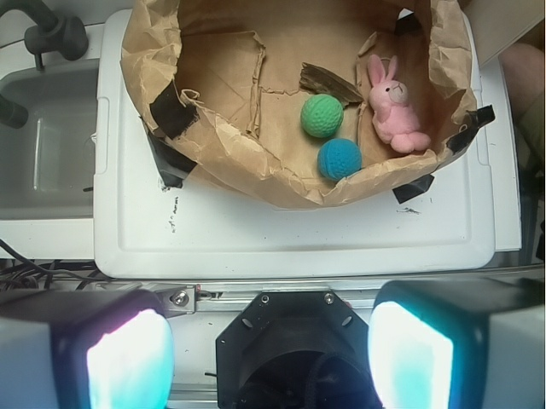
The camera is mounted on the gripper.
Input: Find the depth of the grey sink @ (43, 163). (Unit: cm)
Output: It's 33.5cm away.
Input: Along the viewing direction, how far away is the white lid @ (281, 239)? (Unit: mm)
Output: Maybe 283mm.
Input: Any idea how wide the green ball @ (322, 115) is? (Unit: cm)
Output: About 3.9cm.
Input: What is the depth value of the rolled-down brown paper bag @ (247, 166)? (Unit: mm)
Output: I'd estimate 168mm.
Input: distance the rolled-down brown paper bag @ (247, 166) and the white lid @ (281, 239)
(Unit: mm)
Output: Approximately 131mm.
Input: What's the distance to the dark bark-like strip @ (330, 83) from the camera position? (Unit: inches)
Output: The depth is 10.8in.
